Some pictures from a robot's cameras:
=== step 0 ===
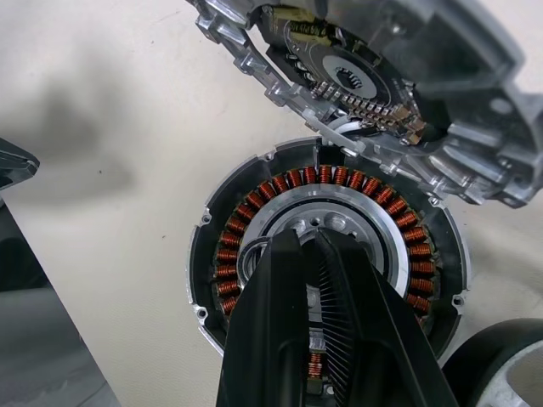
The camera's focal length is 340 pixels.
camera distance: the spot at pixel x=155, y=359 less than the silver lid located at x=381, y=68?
No.
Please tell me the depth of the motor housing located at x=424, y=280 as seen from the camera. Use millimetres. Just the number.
119
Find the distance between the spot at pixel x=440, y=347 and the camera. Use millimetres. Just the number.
108
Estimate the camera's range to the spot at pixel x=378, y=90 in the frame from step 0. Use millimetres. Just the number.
82
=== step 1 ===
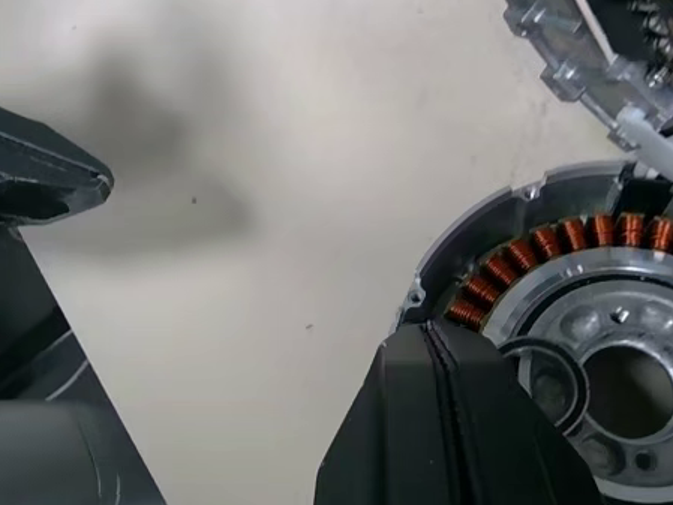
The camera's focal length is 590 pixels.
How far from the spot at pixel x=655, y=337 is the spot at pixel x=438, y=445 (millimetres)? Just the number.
76
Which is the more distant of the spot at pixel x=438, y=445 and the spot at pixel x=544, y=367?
spot at pixel x=544, y=367
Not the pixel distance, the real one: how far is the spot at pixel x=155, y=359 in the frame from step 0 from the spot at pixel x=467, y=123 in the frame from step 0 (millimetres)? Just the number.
142
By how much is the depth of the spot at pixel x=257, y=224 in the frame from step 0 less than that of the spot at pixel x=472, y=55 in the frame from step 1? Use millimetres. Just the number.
50
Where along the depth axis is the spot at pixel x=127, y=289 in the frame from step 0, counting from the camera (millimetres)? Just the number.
153
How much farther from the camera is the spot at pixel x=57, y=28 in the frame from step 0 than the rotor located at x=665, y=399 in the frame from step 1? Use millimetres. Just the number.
109
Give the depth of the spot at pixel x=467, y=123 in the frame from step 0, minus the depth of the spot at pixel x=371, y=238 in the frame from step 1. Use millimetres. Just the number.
-103
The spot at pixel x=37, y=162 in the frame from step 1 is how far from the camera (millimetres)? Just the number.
133
